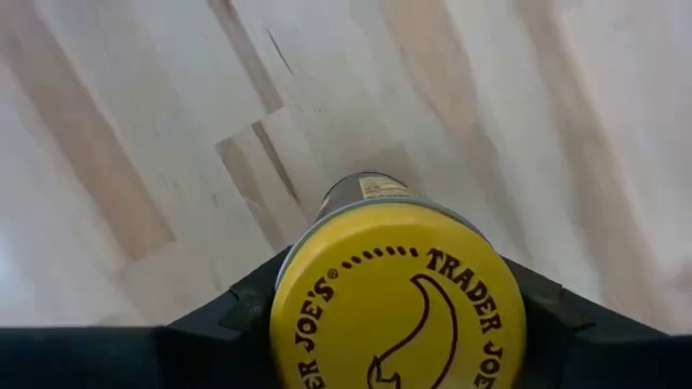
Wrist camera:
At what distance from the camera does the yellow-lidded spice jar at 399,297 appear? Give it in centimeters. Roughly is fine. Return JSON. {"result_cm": 7}
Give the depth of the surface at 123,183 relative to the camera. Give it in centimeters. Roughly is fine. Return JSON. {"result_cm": 18}
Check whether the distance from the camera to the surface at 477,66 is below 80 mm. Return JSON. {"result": false}
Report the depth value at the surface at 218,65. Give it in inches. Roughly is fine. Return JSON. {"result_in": 7}
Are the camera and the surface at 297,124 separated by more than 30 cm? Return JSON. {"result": false}
